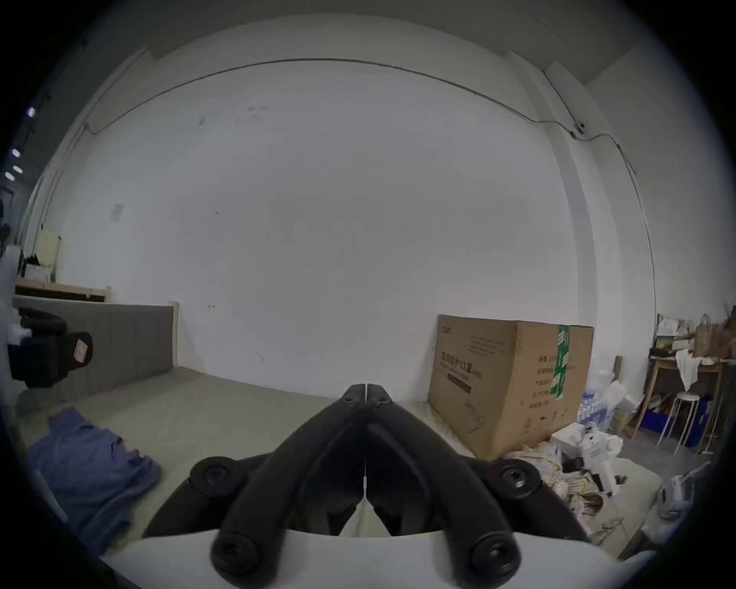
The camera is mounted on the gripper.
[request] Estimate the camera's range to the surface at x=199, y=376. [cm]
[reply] 90.1 cm
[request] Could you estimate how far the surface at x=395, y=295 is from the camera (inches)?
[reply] 43.2 in
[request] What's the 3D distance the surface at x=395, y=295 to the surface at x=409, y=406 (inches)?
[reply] 22.9 in
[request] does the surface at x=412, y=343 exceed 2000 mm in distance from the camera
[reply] Nope
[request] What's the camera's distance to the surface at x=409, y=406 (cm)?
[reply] 101.9 cm
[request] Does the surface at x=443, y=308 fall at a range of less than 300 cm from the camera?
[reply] Yep
